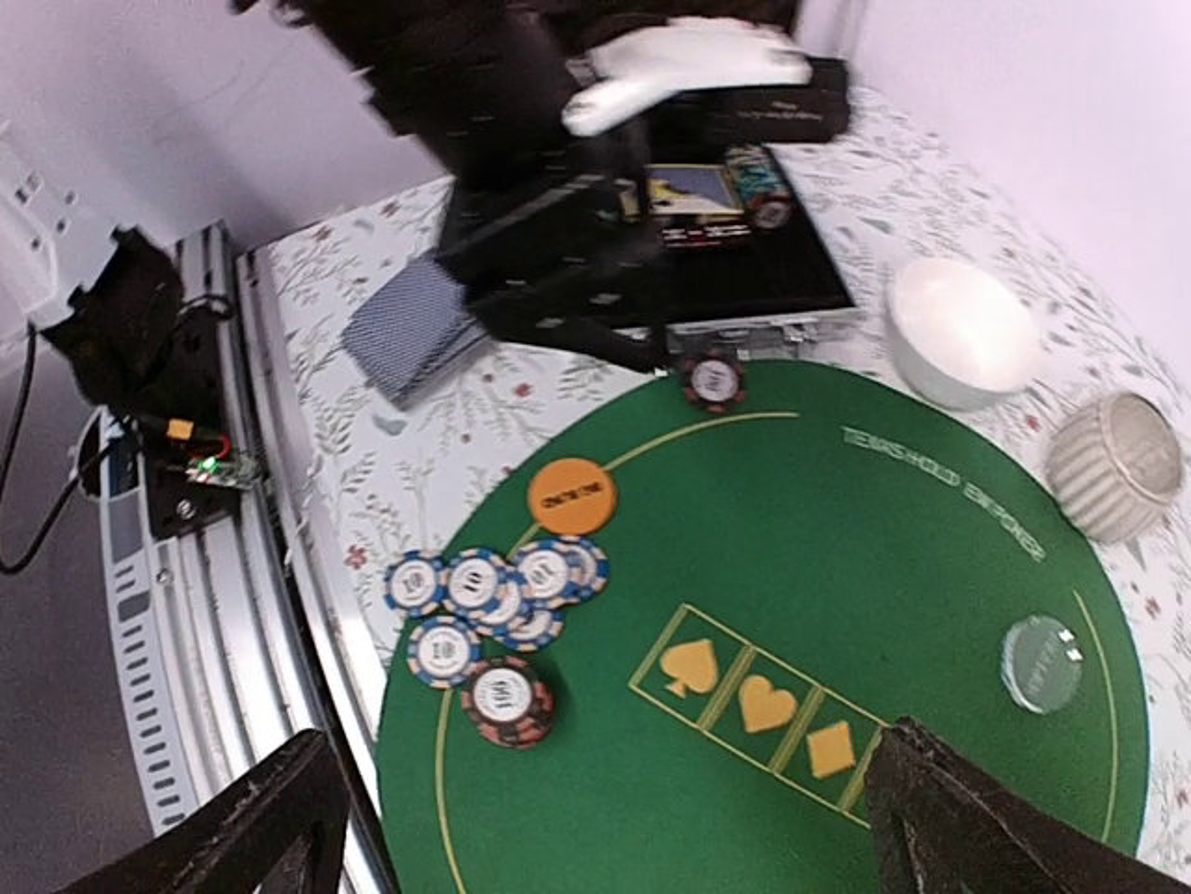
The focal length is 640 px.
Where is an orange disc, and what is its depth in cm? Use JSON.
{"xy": [572, 492], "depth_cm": 36.6}
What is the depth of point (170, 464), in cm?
35.9
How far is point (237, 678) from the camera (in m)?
0.308
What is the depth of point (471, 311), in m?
0.197
